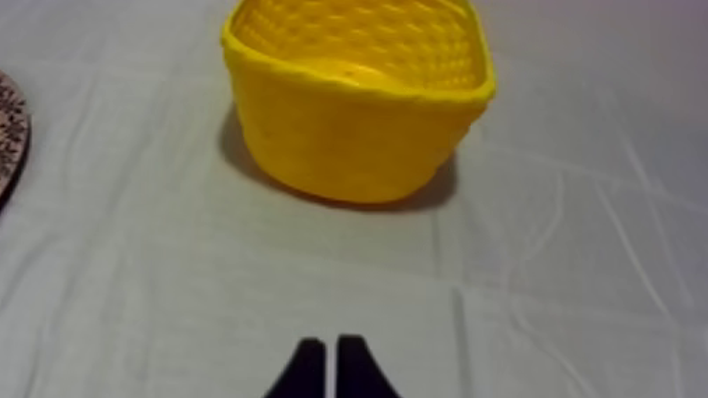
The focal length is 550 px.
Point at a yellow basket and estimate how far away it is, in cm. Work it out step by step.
Location: (383, 124)
Edge pixels: (235, 97), (490, 97)
Apparent span = 490 - 235 = 255 px
Physical span ~ 15.9 cm
Depth = focal length * physical span / apparent span = 550 * 15.9 / 255 = 34.3 cm
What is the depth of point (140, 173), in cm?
35.6
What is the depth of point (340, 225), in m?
0.36
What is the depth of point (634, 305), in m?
0.38
